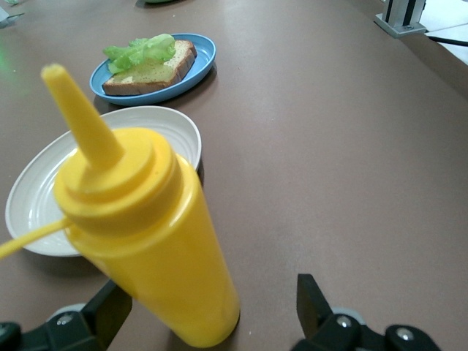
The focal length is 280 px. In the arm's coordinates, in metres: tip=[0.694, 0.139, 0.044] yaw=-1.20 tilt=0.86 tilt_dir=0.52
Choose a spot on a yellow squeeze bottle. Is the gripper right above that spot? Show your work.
Yellow squeeze bottle: at (130, 197)
Spot straight below the gripper: (217, 279)
Error right in the picture ~ 0.000 m
Error up in the picture ~ -0.017 m (measured in the arm's xy plane; from this camera angle, the point appears above the landing spot)
Picture right, in the arm's axes = (cos(yaw), sin(yaw)) = (cos(-1.20), sin(-1.20)) = (0.362, -0.932)
Picture up, in the arm's axes = (-sin(yaw), cos(yaw)) = (0.932, 0.362)
Move = error right * picture right + error up * picture up = 0.000 * (0.362, -0.932) + (-0.017) * (0.932, 0.362) = (-0.016, -0.006) m
Target = tip + move = (0.694, 0.139) + (-0.016, -0.006) = (0.678, 0.133) m
Length of the move = sqrt((-0.016)**2 + (-0.006)**2) = 0.017 m
Lined up (within 0.02 m)? 0.017 < 0.02, so yes
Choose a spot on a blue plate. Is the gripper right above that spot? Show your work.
Blue plate: at (205, 47)
Spot straight below the gripper: (217, 279)
Error right in the picture ~ -0.038 m
Error up in the picture ~ 0.405 m
Picture right, in the arm's axes = (cos(yaw), sin(yaw)) = (cos(-1.20), sin(-1.20)) = (0.362, -0.932)
Picture up, in the arm's axes = (-sin(yaw), cos(yaw)) = (0.932, 0.362)
Move = error right * picture right + error up * picture up = -0.038 * (0.362, -0.932) + 0.405 * (0.932, 0.362) = (0.364, 0.182) m
Target = tip + move = (0.694, 0.139) + (0.364, 0.182) = (1.058, 0.321) m
Length of the move = sqrt(0.364**2 + 0.182**2) = 0.407 m
Lined up (within 0.02 m)? 0.407 >= 0.02, so no
